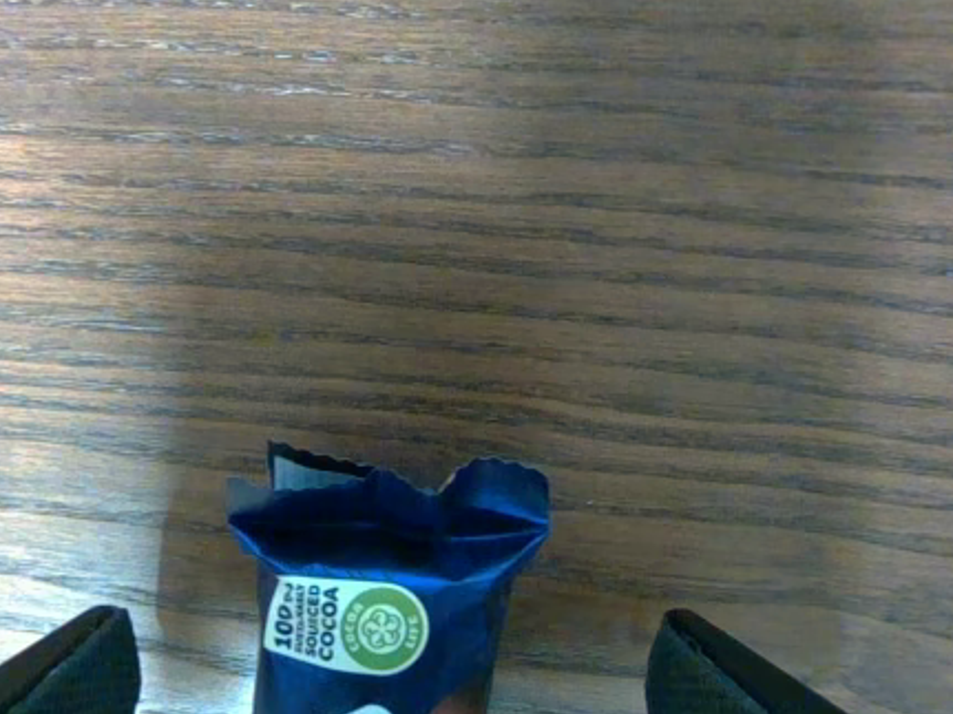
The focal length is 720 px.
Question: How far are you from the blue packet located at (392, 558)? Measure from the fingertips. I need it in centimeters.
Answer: About 1.8 cm from the blue packet located at (392, 558).

